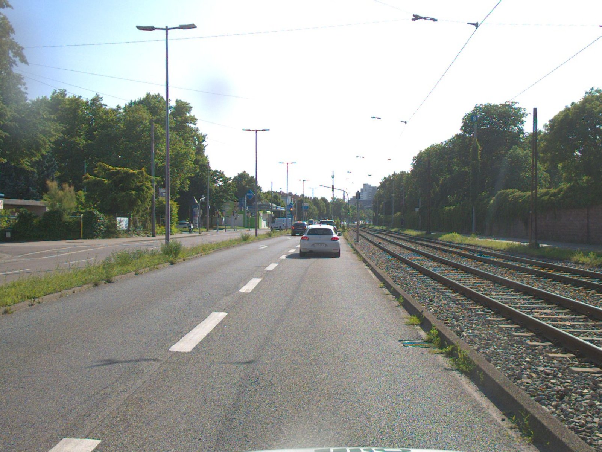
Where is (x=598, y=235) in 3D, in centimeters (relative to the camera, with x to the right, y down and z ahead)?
(1648, 50, 3294)

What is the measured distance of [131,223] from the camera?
55120 mm

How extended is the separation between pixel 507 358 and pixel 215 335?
380cm

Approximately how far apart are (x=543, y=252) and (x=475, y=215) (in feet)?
113

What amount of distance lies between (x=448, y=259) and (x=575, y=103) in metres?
16.0

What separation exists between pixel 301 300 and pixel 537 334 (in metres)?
5.16

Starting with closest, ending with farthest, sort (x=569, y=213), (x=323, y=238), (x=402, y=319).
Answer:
(x=402, y=319) < (x=323, y=238) < (x=569, y=213)

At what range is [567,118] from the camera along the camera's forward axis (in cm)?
3213

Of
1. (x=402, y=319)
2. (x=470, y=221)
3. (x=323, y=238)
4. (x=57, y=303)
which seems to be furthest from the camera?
(x=470, y=221)

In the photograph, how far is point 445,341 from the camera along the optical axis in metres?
7.75

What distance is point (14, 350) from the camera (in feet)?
23.8

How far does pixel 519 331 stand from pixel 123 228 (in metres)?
49.2

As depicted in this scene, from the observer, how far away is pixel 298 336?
821 centimetres

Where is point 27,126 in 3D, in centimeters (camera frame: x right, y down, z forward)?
(-1347, -466, 3065)

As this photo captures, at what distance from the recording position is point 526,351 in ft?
22.6

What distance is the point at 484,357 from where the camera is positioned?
6.21 metres

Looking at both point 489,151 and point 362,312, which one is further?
point 489,151

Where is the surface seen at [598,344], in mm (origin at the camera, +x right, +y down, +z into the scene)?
(3661, 1390, 7331)

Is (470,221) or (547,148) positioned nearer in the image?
(547,148)

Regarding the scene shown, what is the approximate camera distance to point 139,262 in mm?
19486

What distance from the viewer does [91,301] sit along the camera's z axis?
38.4 feet

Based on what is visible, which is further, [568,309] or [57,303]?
[57,303]

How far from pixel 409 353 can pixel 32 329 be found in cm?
518
